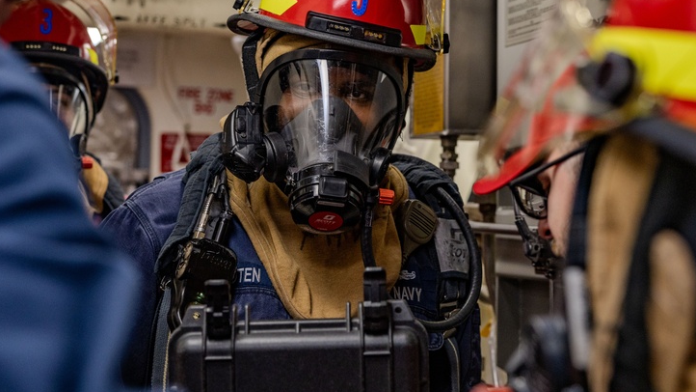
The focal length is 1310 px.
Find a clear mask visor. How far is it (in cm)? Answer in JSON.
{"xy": [331, 105], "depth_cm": 164.3}
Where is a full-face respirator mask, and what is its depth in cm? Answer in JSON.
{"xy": [319, 134], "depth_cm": 163.5}
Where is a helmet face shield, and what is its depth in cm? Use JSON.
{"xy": [551, 86], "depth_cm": 110.9}
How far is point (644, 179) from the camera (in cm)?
105.9
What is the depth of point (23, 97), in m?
0.96
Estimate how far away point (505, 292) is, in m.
2.09
